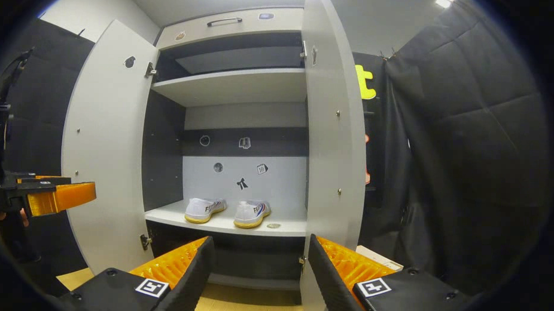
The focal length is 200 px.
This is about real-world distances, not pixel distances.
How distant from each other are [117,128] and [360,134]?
0.50m

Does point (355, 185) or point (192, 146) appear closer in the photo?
point (355, 185)

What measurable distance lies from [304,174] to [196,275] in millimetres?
622

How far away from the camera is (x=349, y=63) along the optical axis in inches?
6.62

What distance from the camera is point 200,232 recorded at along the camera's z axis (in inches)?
26.03

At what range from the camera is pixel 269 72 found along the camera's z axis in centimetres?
46.1

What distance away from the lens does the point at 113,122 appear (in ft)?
1.07

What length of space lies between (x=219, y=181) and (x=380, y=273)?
677 millimetres

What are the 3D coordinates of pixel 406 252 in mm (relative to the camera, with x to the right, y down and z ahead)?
(728, 596, 734)

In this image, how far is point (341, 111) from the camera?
19.1 centimetres

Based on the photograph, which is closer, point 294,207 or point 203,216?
point 203,216

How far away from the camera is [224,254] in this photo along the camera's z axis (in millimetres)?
563

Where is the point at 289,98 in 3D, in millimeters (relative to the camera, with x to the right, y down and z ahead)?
(48, -233, 656)

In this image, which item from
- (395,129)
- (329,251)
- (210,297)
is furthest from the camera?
(395,129)

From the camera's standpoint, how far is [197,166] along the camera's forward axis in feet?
2.29

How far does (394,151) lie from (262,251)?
94.3 cm

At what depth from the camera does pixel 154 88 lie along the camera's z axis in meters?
0.47

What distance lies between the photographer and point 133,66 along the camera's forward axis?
358mm

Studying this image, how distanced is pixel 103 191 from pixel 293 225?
48.0cm

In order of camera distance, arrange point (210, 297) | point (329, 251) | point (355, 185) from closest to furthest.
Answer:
point (329, 251) < point (355, 185) < point (210, 297)

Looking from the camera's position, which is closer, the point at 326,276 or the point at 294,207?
the point at 326,276

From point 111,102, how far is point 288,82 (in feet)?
1.59

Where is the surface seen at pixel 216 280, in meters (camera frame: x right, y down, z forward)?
(-0.159, 0.392, 0.400)
